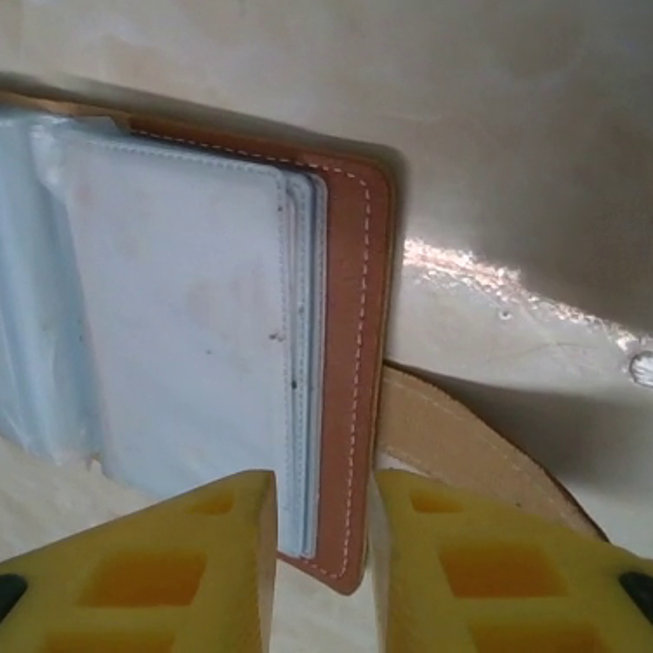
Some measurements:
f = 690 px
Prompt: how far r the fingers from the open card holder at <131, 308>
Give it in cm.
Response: 7.2 centimeters

